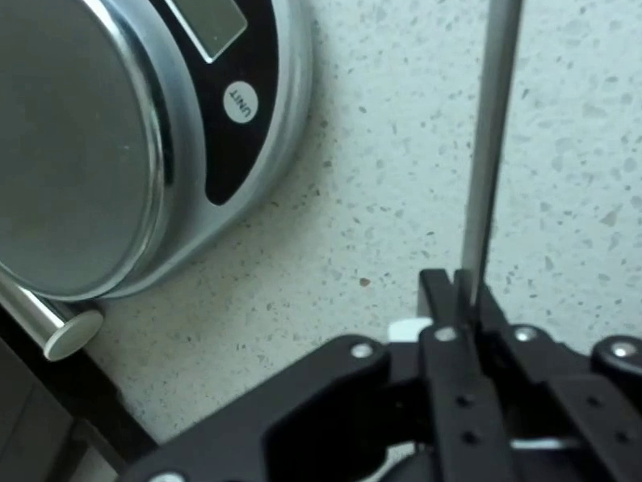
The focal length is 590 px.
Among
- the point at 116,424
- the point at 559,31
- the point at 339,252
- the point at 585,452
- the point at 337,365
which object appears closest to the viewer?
the point at 585,452

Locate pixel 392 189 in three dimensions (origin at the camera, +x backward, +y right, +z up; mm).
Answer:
(-227, 28, 20)

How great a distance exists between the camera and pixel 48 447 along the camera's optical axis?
334 millimetres

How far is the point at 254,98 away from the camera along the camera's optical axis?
0.22 m

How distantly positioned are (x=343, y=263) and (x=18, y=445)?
0.24 metres

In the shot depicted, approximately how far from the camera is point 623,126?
0.19 meters

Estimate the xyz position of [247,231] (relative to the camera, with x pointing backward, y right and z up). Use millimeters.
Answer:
(-264, -32, 4)

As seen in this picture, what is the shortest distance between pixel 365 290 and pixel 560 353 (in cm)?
12.6

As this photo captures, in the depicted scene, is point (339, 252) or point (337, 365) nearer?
point (337, 365)

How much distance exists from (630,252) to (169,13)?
18.6 cm

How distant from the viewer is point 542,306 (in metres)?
0.21

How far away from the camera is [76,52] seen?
23.1 centimetres

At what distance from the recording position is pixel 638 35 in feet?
0.58

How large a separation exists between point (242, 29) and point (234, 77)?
0.67 inches

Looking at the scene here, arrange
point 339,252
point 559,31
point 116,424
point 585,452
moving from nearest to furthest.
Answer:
point 585,452 < point 559,31 < point 339,252 < point 116,424

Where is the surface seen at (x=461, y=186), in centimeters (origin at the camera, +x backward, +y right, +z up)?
(-21.5, 5.1, 2.0)

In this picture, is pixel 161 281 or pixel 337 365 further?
pixel 161 281

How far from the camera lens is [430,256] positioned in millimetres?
227

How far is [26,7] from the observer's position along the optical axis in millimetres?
239

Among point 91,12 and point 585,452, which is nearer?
point 585,452

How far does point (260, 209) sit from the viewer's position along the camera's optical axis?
0.26 meters

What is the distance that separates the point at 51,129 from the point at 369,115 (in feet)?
0.43

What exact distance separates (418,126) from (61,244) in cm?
16.0
